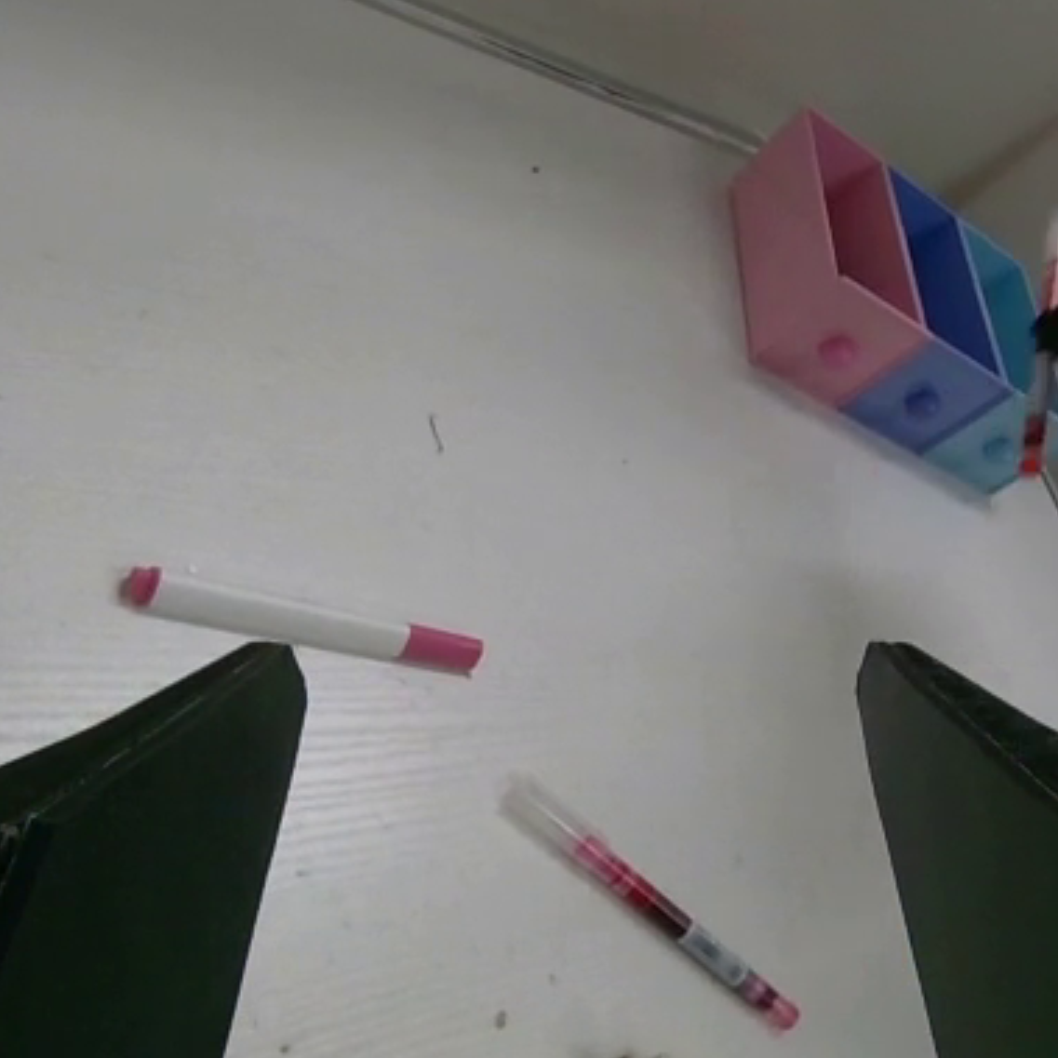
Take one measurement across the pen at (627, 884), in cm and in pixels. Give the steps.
Real size: about 14.1 cm
Edges: (509, 788), (797, 1023)
Size in the image = sqrt((797 - 509)^2 + (1023 - 788)^2) = 372 px
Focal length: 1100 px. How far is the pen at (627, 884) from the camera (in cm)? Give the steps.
Distance from the camera = focal length * real size / size in the image = 1100 * 14.1 / 372 = 41.7 cm
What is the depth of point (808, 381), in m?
0.64
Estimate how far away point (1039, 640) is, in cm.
68.0
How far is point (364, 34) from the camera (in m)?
0.55
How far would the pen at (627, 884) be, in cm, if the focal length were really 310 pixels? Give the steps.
Distance from the camera = focal length * real size / size in the image = 310 * 14.1 / 372 = 11.8 cm
